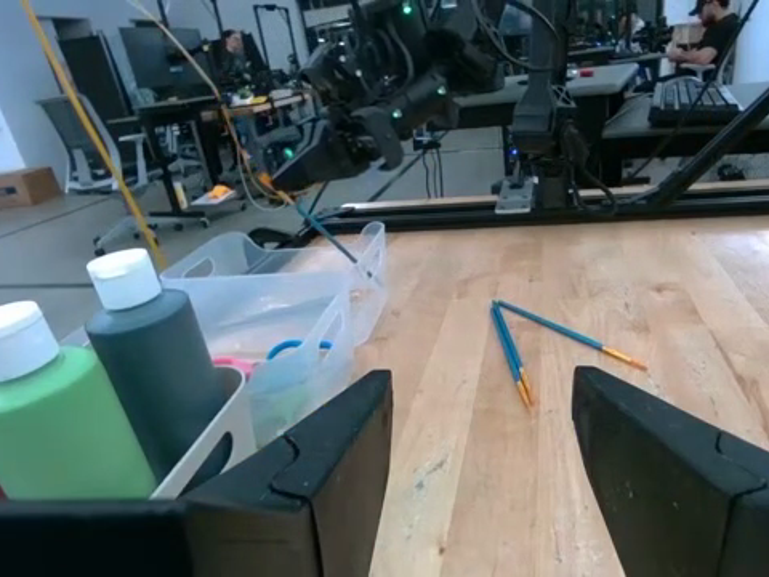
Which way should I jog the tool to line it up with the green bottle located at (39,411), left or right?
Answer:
left
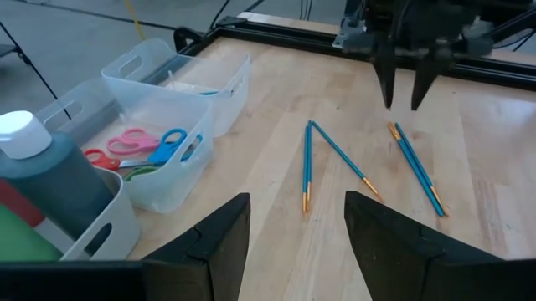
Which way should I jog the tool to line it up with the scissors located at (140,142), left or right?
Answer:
left
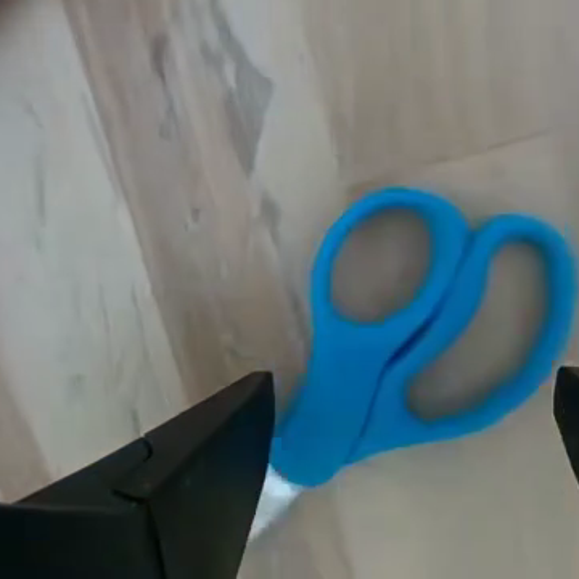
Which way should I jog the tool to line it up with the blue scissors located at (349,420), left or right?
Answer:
left
